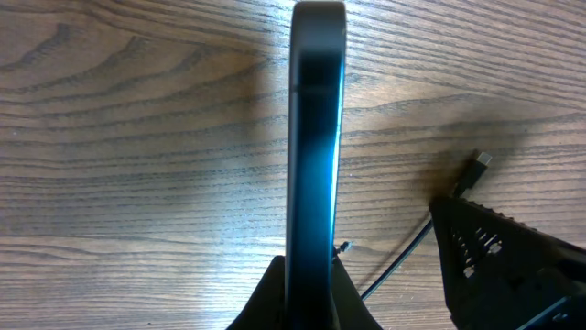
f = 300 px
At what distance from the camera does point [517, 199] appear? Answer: That's 9.6 in.
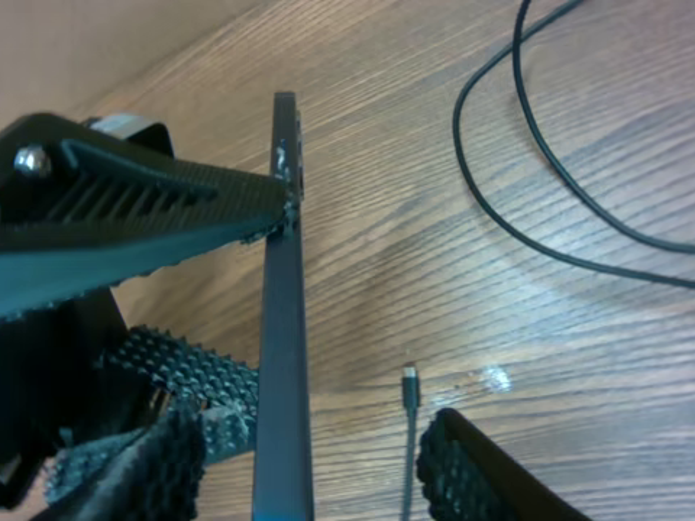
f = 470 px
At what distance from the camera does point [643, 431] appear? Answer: That's 10.8 in.
